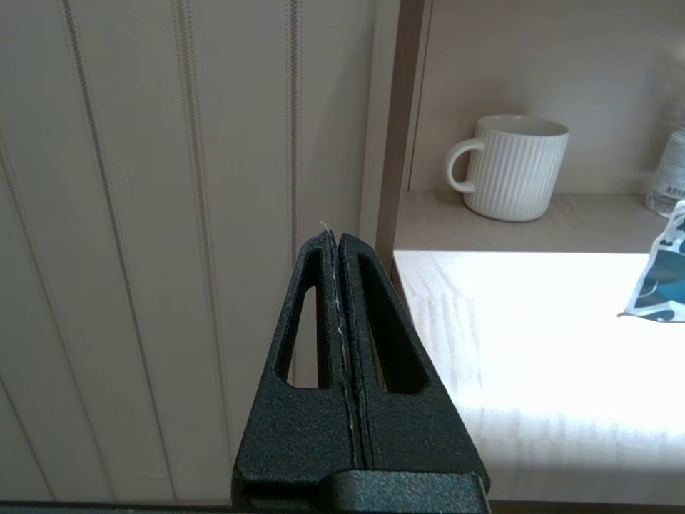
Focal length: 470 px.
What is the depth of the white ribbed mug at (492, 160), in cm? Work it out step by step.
Real span ≈ 10.5 cm
Edge pixels: (450, 149), (556, 179)
Span in pixels = √((556 − 450)² + (179 − 149)²) = 110 px
Depth = focal length × real span / span in pixels = 470 × 10.5 / 110 = 44.9 cm
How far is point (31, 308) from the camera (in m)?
0.624
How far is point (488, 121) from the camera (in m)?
0.471
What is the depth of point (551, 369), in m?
0.308
